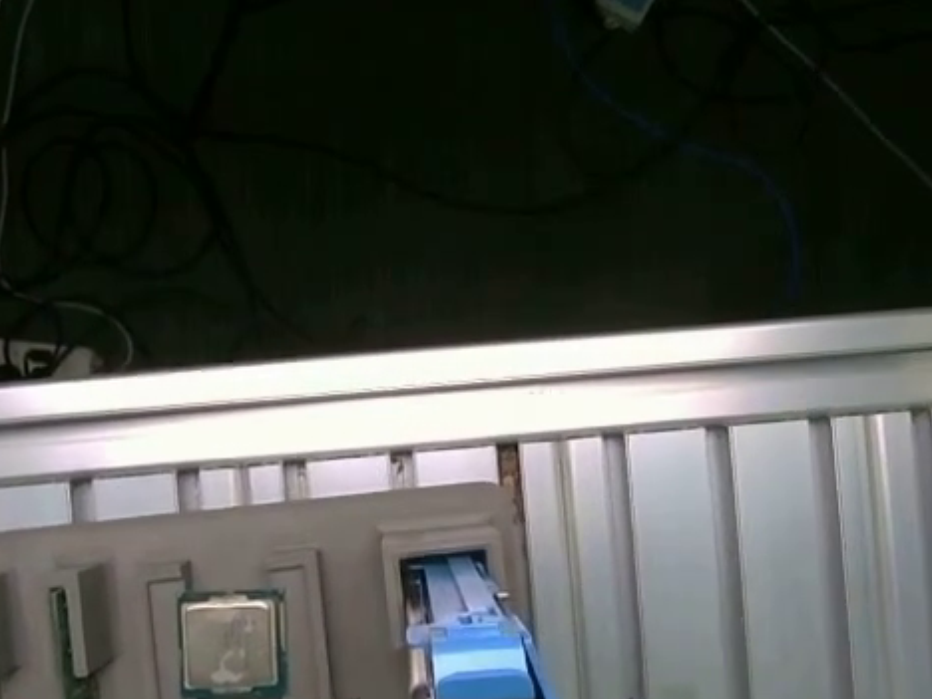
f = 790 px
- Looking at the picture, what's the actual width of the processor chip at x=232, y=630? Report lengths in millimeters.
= 35
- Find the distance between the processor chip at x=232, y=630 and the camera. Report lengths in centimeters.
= 26.9
